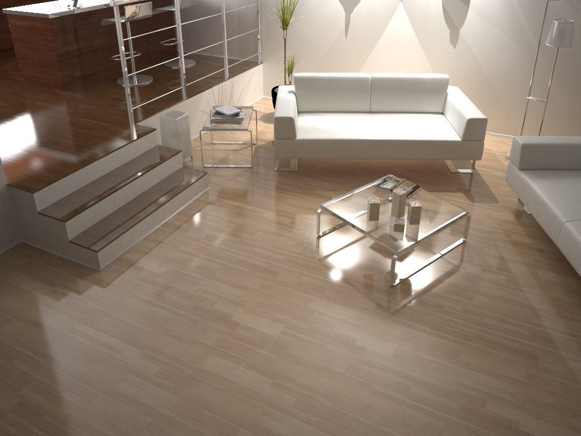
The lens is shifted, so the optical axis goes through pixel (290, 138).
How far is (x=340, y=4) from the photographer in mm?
5489

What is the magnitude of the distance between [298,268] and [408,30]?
309 cm

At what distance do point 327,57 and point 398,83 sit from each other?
1.34 meters

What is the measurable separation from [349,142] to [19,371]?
109 inches

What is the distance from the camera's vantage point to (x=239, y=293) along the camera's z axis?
299cm

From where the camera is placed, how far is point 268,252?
3.36 metres

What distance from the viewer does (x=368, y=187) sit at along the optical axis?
3679 mm

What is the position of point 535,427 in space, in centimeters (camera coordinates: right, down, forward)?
(109, 128, 220)

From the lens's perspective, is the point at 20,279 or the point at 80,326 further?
the point at 20,279

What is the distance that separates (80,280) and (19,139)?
1524 mm

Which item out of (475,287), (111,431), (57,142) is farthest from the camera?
(57,142)

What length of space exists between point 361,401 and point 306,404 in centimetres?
26

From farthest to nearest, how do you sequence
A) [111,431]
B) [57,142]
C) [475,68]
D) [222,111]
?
[475,68]
[222,111]
[57,142]
[111,431]

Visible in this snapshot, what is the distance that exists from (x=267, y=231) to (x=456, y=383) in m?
1.62

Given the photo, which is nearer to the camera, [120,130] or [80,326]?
[80,326]

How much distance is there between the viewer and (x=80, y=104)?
188 inches

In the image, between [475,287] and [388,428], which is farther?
[475,287]

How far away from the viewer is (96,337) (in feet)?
8.79

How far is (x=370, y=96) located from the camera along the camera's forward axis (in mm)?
4678

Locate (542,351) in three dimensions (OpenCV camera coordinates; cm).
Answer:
(131, 111, 259)

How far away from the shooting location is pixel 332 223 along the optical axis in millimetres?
3693

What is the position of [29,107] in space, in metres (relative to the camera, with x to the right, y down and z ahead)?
(-2.46, -0.29, 4.69)

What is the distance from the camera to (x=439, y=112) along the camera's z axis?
4.70m
